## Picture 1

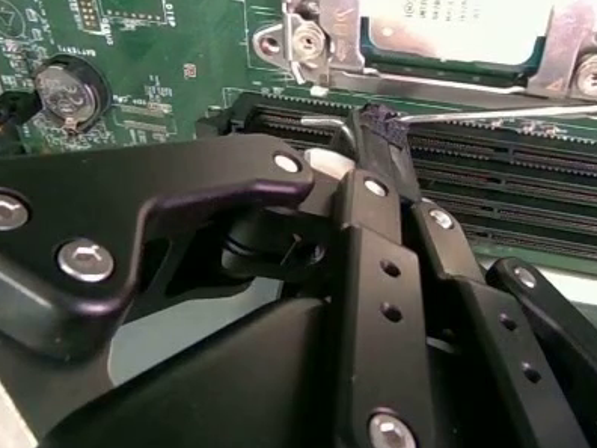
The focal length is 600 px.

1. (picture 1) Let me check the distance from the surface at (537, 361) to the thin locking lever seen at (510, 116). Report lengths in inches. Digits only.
3.1
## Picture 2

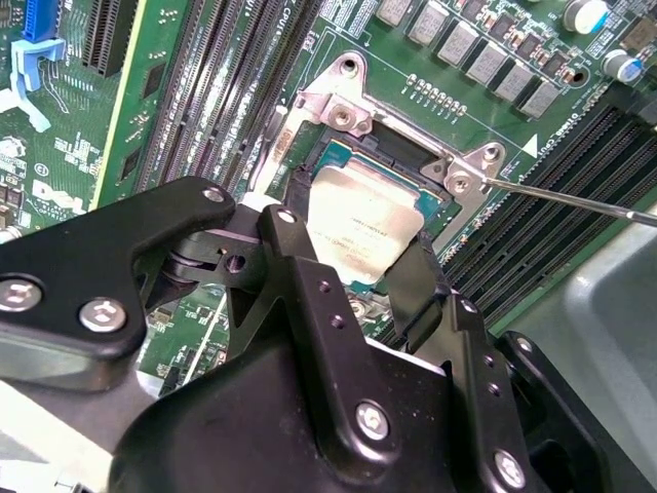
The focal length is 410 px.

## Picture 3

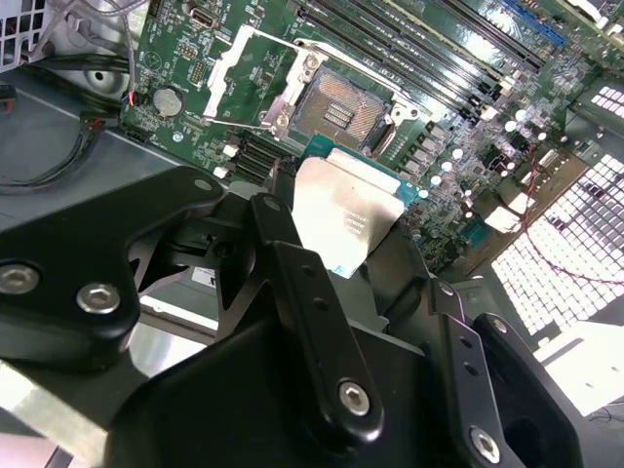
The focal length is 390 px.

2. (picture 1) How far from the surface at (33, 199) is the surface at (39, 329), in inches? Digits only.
0.7
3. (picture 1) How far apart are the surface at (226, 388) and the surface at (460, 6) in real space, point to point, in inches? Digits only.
3.9
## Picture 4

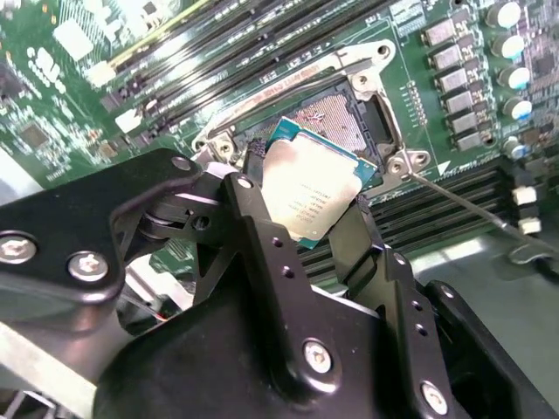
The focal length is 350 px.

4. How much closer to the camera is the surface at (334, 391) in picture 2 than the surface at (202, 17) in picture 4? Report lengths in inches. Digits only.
2.9
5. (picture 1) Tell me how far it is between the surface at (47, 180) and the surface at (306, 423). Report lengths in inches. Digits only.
1.8
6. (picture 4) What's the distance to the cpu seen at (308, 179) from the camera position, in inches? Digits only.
5.7
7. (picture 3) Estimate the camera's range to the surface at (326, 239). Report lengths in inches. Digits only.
6.1
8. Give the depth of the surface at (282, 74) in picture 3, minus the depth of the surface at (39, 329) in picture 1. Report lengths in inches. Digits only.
7.8
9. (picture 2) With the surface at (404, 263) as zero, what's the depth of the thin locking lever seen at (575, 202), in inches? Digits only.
-1.7
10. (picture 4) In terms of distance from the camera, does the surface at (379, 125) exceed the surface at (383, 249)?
yep
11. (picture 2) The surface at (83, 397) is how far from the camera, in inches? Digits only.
2.3
